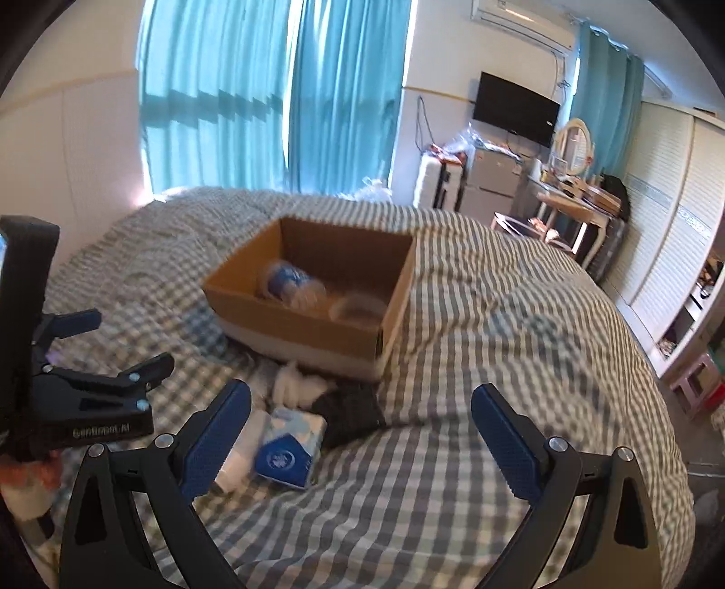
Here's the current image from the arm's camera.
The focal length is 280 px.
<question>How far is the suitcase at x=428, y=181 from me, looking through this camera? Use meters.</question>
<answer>It's about 1.779 m away.</answer>
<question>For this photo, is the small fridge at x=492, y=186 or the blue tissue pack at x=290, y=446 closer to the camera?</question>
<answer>The closer one is the blue tissue pack.</answer>
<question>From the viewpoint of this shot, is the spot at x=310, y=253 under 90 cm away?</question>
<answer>Yes</answer>
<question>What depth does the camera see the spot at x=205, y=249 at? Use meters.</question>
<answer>0.467 m.</answer>
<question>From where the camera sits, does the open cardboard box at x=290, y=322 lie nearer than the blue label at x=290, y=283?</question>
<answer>Yes</answer>
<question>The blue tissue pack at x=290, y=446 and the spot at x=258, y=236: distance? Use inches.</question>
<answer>approx 11.2 in</answer>
